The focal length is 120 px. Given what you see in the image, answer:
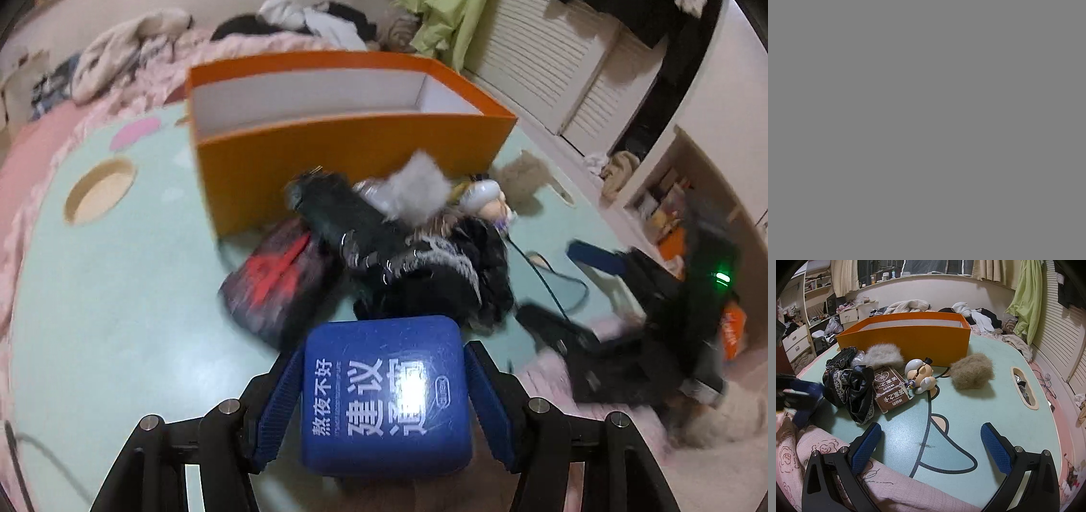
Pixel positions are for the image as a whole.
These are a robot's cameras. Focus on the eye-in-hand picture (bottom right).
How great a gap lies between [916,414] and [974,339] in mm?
259

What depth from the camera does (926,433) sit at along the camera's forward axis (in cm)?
10.9

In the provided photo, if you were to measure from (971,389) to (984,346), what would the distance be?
0.531 feet

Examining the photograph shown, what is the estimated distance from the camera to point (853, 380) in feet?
0.328

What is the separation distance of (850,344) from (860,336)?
33 mm

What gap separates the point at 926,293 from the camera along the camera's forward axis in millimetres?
1060

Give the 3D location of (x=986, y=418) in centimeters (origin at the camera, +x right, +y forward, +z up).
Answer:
(6.2, 11.8, -3.2)

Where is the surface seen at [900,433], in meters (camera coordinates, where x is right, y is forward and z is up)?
(-0.029, 0.108, -0.043)

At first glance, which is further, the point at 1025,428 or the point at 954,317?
the point at 954,317

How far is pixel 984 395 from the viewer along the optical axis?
0.144 metres

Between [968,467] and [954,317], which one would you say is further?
[954,317]

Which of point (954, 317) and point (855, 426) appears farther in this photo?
point (954, 317)

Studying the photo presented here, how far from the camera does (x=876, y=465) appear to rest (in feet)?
0.236

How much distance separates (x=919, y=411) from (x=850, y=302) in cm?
215.8

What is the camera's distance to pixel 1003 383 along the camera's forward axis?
0.160 meters

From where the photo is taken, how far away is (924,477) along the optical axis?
0.259ft

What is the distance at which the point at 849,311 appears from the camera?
0.995 meters
